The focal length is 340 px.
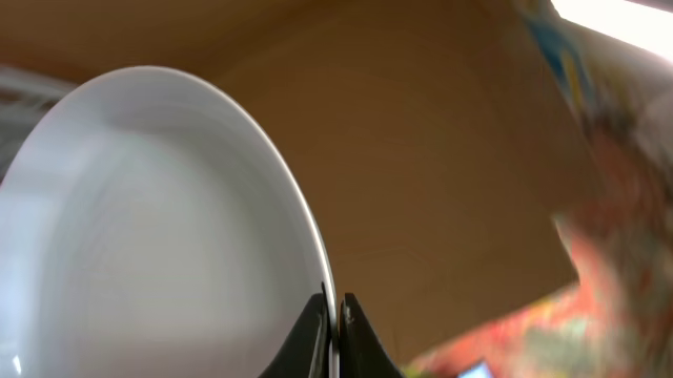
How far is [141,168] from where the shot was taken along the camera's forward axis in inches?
5.79

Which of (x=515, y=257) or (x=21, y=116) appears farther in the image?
(x=515, y=257)

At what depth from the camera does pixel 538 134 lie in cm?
76.0

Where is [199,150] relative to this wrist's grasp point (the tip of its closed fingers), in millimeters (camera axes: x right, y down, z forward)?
(-53, -49, 38)

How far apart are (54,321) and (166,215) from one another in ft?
0.226

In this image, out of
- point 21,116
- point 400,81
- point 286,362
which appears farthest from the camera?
point 400,81

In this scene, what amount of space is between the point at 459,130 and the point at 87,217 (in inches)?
28.78

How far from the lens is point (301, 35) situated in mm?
738

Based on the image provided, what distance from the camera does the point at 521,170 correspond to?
2.511ft

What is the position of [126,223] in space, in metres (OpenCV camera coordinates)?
(-0.094, 0.015, 0.150)

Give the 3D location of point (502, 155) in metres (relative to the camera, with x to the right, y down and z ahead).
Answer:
(0.370, -0.077, 0.763)

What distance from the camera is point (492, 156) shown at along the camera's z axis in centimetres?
76.3

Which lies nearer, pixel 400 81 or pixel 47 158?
pixel 47 158

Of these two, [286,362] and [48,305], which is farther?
[48,305]

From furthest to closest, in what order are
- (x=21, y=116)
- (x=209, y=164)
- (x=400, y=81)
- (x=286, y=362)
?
(x=400, y=81)
(x=21, y=116)
(x=209, y=164)
(x=286, y=362)

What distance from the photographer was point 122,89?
134 millimetres

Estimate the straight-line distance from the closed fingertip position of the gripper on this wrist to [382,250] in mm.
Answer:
697

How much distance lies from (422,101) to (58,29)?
2.110 feet

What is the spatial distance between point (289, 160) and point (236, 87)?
0.648ft

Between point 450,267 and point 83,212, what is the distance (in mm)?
749

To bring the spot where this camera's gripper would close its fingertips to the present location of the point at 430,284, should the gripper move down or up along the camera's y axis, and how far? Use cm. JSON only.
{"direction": "down", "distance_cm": 18.3}

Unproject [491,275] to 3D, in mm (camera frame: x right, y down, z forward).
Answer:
(355, 197, 782)

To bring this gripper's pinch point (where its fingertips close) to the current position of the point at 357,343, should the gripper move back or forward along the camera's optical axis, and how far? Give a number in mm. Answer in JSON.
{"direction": "back", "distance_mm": 31}

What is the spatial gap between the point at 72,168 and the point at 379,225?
664 mm

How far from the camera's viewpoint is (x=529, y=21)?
0.743 meters

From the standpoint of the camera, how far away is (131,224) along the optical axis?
0.149 metres

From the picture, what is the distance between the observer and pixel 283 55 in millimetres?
743
